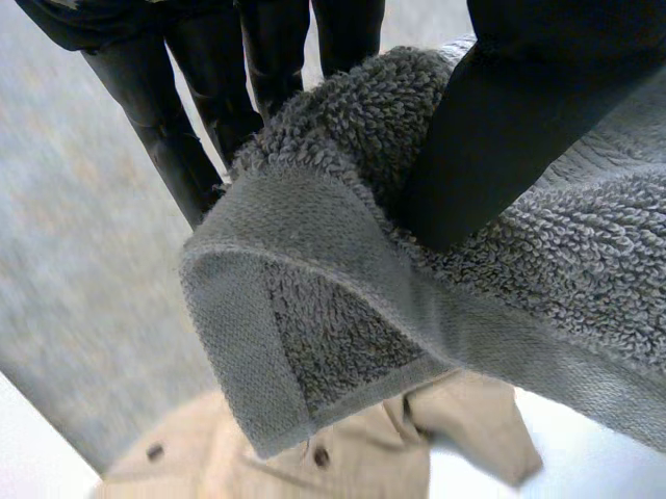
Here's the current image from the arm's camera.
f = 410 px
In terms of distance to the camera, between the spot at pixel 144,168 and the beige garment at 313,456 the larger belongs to the spot at pixel 144,168.
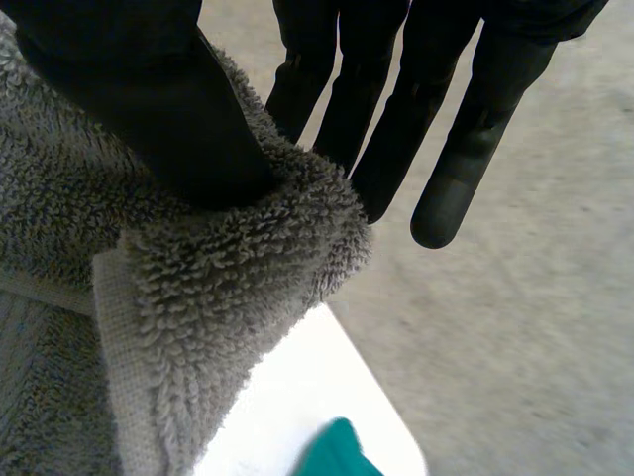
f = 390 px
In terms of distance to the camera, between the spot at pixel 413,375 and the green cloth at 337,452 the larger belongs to the spot at pixel 413,375.
